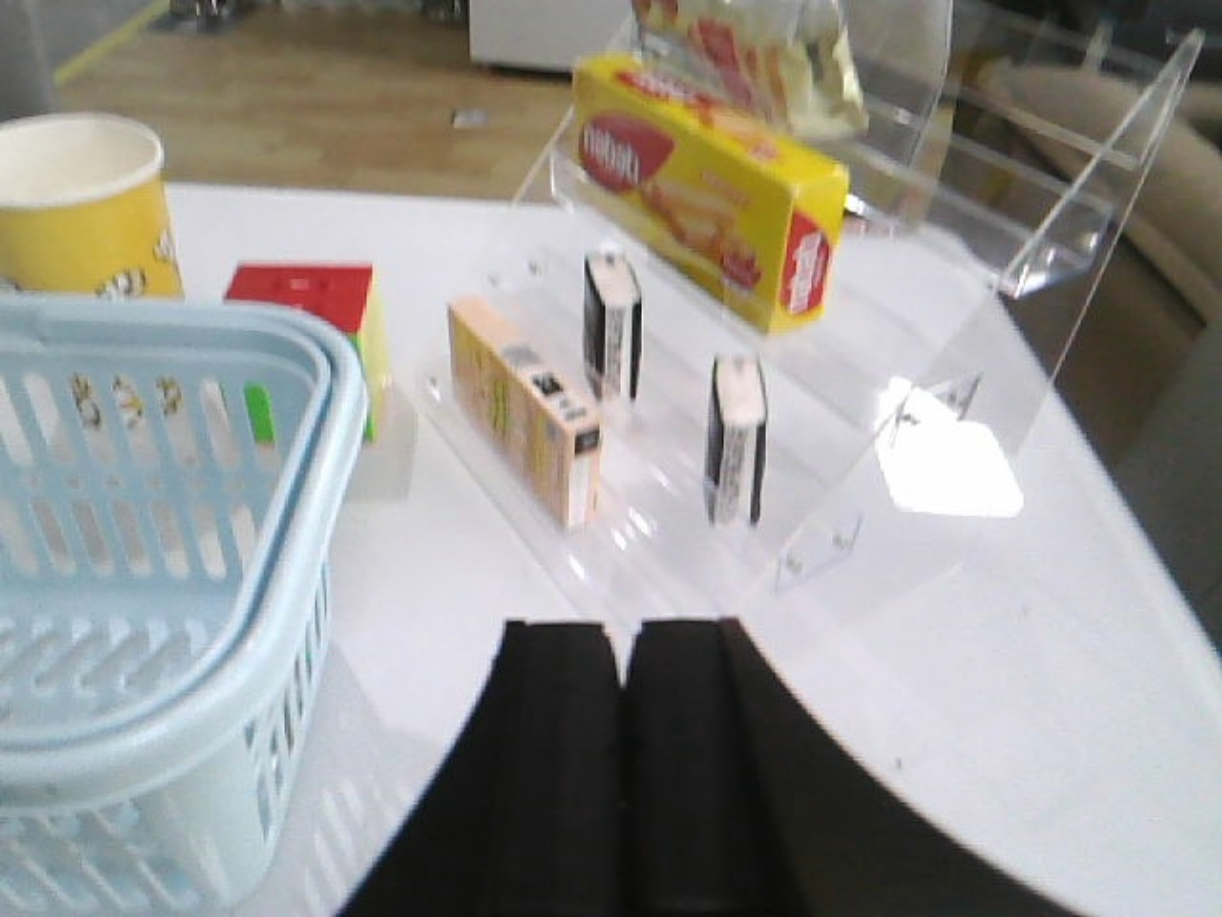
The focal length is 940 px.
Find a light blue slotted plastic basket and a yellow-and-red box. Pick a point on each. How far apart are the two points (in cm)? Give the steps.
Light blue slotted plastic basket: at (111, 405), depth ≈ 42.9 cm
Yellow-and-red box: at (736, 201), depth ≈ 47.1 cm
Gap in the image plane ≈ 30.7 cm
Depth gap = 47.1 - 42.9 = 4.2 cm
Distance = sqrt(gap in the image plane^2 + depth gap^2) = sqrt(30.7^2 + 4.2^2) = 31.0 cm
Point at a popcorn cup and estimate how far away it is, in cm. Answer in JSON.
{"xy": [90, 199], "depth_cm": 51.1}
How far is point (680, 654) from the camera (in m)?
0.107
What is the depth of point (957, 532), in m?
0.601
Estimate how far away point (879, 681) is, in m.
0.510
